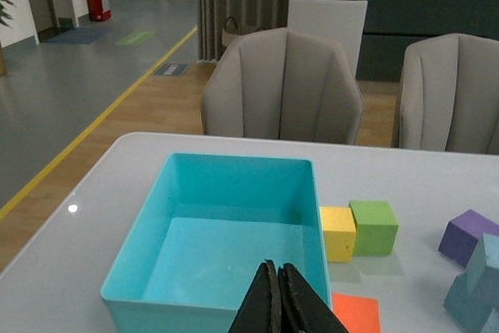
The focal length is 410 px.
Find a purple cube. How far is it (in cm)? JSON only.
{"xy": [464, 230], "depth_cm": 56.6}
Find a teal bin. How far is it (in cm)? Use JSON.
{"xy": [219, 215], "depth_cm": 68.5}
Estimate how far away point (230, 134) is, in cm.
120.2
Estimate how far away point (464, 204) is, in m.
0.733
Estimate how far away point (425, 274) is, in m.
0.578
